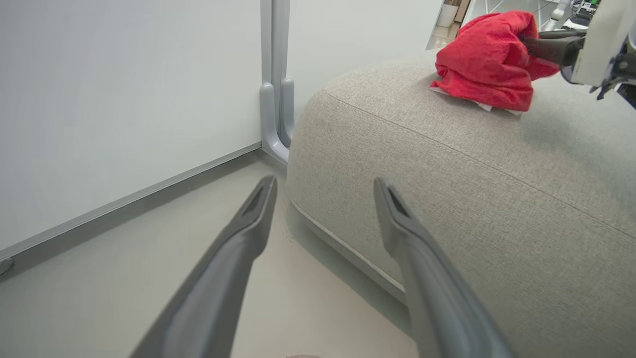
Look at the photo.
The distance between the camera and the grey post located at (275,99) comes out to 63.3 centimeters.
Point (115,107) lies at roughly 37.6 centimeters from the camera.
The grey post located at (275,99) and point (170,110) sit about 26.0 centimeters from each other.
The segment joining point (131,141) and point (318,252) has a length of 41.0 centimeters.
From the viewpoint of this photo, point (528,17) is 25.8 centimeters away.
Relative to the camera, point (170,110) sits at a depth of 44.4 centimeters.
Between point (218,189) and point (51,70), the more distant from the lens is point (218,189).
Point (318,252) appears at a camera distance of 51.0 centimeters.
